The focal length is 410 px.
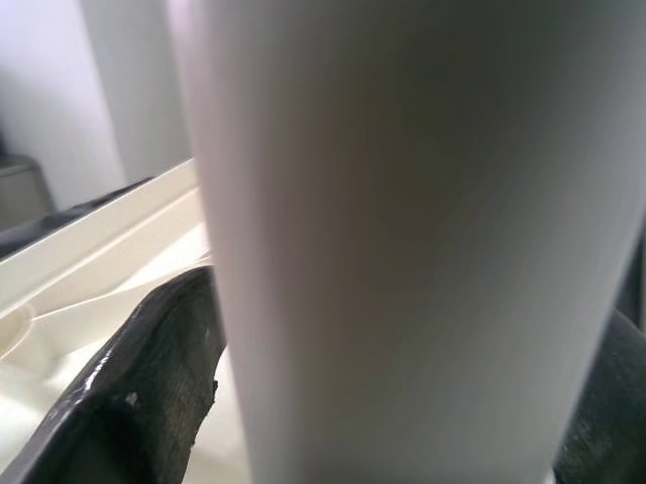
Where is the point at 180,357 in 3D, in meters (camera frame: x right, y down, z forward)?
(-0.024, 0.020, 0.068)

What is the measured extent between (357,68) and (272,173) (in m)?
0.01

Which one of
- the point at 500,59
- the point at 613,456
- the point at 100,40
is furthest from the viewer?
the point at 100,40

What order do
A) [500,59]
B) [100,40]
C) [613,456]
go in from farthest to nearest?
1. [100,40]
2. [613,456]
3. [500,59]

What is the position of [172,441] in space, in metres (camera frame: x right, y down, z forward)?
(-0.024, 0.032, 0.063)

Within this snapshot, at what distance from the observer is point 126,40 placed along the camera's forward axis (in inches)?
31.40

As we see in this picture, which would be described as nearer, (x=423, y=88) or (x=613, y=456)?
(x=423, y=88)

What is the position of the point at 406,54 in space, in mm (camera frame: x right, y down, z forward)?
(8, -17, 38)

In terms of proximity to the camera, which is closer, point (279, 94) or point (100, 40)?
point (279, 94)

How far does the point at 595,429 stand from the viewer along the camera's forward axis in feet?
0.21

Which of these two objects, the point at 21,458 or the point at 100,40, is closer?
the point at 21,458

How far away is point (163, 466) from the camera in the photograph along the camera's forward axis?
0.06 metres

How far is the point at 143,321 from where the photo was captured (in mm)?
68

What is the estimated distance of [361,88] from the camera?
1.59 inches

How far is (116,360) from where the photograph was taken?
0.199 feet

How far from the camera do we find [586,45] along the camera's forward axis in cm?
3.8

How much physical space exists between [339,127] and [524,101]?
1.8cm

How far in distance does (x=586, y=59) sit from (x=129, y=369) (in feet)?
0.23

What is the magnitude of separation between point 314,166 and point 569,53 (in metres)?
0.03

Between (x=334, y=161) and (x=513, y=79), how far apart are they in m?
0.02

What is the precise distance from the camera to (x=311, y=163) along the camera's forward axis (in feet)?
0.15

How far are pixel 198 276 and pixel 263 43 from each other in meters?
0.05

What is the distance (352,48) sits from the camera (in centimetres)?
3.9
